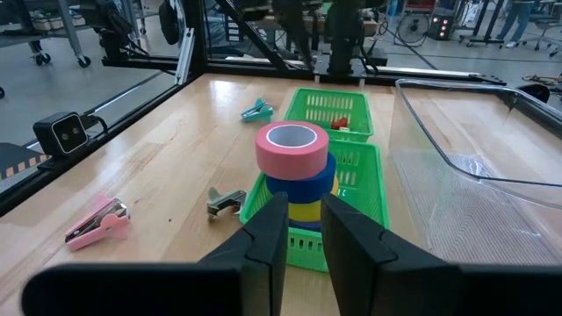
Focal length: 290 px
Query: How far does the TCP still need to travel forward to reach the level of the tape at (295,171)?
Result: I'd say 10.5 cm.
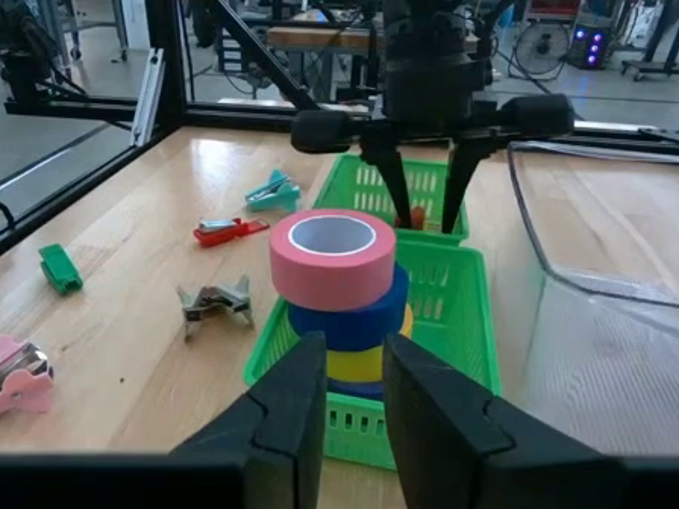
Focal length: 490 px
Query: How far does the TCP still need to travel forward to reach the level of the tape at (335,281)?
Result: I'd say 10.5 cm.
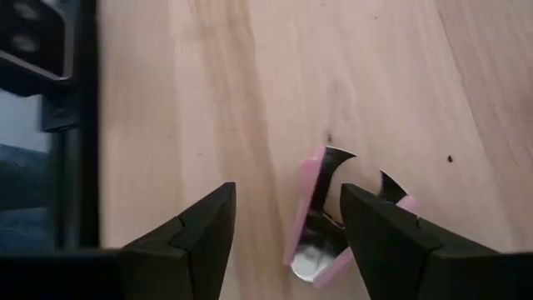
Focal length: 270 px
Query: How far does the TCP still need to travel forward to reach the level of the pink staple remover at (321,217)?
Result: I'd say 0.9 cm.
